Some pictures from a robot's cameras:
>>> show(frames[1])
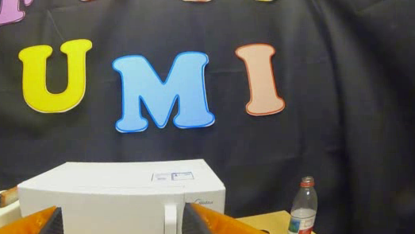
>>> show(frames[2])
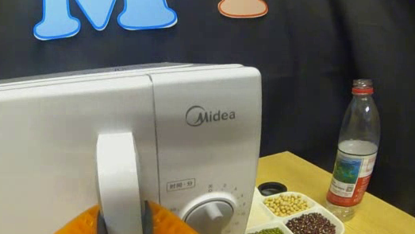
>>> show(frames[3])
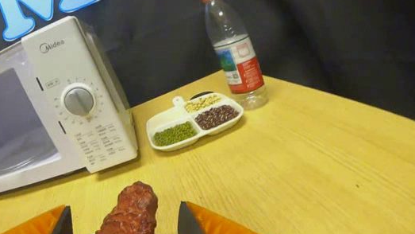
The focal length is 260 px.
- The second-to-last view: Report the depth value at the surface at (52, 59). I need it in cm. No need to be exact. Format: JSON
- {"answer_cm": 49}
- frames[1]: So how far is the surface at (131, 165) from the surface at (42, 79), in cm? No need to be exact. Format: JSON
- {"answer_cm": 55}
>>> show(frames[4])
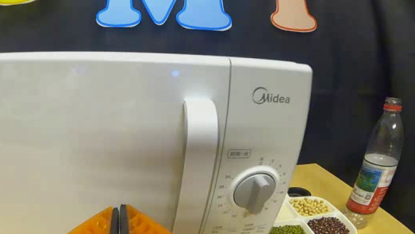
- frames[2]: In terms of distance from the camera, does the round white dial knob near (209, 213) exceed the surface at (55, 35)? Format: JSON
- {"answer": false}
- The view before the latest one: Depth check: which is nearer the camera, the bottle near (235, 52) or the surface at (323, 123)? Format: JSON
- {"answer": "surface at (323, 123)"}
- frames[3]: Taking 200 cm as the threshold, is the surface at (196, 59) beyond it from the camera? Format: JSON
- {"answer": false}
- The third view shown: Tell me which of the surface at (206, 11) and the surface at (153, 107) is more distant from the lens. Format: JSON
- {"answer": "surface at (153, 107)"}
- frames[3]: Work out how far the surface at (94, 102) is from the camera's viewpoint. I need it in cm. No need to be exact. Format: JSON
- {"answer_cm": 30}
